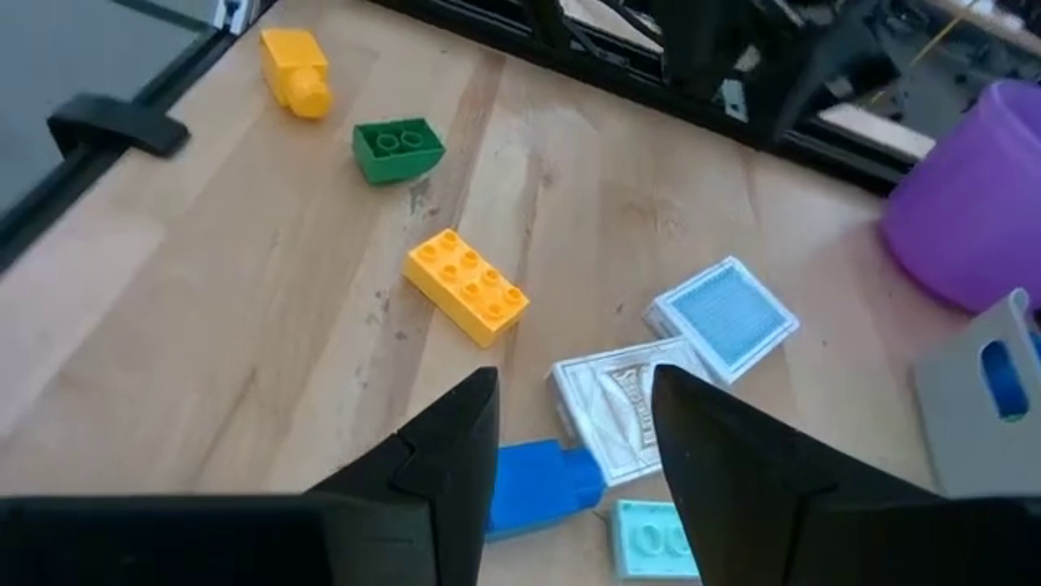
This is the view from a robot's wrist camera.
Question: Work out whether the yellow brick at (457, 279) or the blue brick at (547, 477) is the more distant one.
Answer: yellow brick

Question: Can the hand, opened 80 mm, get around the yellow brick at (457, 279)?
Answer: yes

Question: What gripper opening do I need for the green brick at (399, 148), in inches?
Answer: 2.1

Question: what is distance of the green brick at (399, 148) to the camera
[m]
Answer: 0.327

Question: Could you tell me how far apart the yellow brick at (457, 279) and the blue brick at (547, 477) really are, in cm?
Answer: 11.2

